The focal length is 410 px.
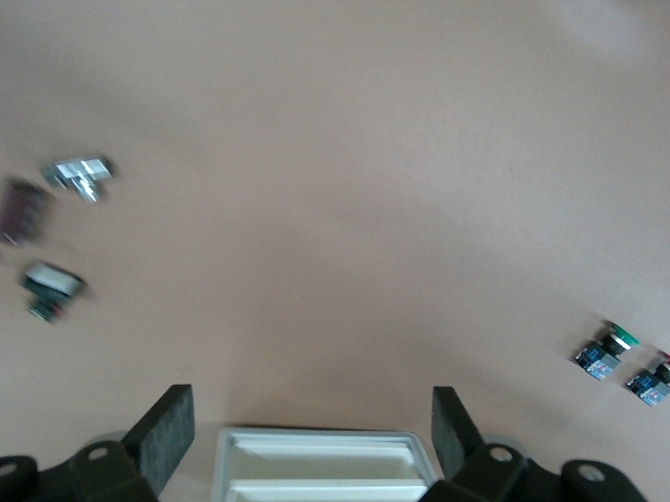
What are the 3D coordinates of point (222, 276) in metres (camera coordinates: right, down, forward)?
(-0.136, 0.025, 0.478)

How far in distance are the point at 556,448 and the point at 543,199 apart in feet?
1.46

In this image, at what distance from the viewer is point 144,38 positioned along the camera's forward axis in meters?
0.38

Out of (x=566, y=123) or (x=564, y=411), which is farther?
(x=564, y=411)

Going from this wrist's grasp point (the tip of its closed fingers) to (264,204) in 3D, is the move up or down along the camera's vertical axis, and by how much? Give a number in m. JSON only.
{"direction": "up", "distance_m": 0.119}

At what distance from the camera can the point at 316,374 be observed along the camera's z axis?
0.55 m

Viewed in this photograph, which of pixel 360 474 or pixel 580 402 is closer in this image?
pixel 360 474

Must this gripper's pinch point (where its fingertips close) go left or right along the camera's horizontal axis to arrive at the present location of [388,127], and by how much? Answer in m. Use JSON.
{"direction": "right", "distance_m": 0.065}

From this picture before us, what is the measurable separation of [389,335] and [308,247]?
16.8 centimetres

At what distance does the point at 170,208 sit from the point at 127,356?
0.20 m

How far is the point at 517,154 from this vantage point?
1.530 ft

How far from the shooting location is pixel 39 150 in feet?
1.31

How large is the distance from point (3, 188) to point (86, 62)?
158 millimetres

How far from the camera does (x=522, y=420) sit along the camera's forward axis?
636mm

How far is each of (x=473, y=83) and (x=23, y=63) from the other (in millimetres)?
438

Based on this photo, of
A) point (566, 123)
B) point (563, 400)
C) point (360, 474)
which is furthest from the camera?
point (563, 400)

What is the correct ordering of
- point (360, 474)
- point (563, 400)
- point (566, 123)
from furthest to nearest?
point (563, 400) > point (360, 474) > point (566, 123)

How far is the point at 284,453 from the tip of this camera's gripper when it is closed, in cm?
44.7

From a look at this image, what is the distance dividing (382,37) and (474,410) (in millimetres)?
527

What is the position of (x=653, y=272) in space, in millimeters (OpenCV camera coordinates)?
(438, 24, 558)

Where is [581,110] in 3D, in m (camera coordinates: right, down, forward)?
(0.276, -0.165, 0.456)

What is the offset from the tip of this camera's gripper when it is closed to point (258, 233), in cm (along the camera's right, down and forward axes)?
(-8.1, -8.7, 29.9)

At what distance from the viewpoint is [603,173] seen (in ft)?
1.61

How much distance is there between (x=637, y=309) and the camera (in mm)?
579

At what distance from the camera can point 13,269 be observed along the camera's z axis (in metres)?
0.44

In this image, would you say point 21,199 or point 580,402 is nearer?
point 21,199

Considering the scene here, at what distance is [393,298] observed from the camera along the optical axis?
0.52m
